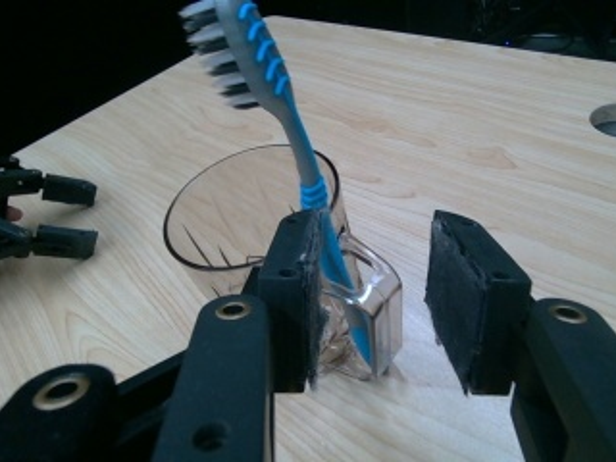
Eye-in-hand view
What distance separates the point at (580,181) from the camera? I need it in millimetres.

about 270 mm

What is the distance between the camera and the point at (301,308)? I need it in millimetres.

about 76 mm

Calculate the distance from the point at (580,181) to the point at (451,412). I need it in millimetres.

about 185 mm

